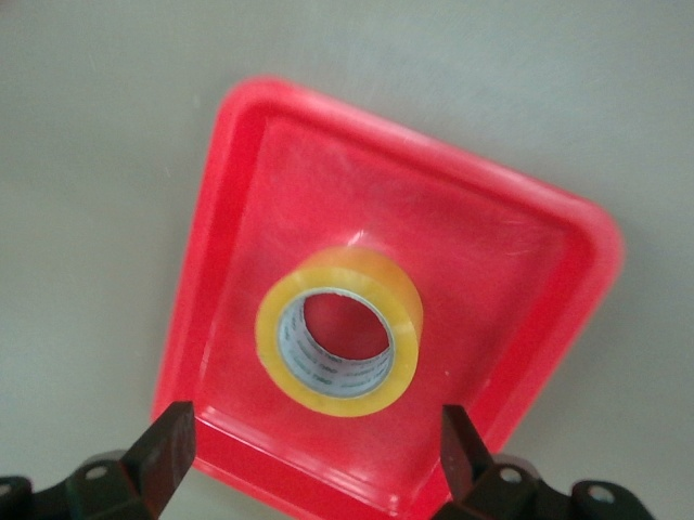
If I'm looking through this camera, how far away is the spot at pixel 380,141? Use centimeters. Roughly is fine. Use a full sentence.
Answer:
The spot at pixel 380,141 appears at a camera distance of 26 centimeters.
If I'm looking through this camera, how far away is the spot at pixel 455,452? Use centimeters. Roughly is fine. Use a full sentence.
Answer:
The spot at pixel 455,452 appears at a camera distance of 13 centimeters.
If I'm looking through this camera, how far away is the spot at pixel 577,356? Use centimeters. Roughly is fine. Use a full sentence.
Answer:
The spot at pixel 577,356 appears at a camera distance of 30 centimeters.
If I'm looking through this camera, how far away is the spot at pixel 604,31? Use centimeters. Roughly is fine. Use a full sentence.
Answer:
The spot at pixel 604,31 appears at a camera distance of 24 centimeters.
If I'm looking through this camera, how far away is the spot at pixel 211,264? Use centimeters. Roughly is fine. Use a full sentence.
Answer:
The spot at pixel 211,264 appears at a camera distance of 32 centimeters.
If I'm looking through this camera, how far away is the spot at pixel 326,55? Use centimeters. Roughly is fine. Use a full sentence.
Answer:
The spot at pixel 326,55 appears at a camera distance of 27 centimeters.
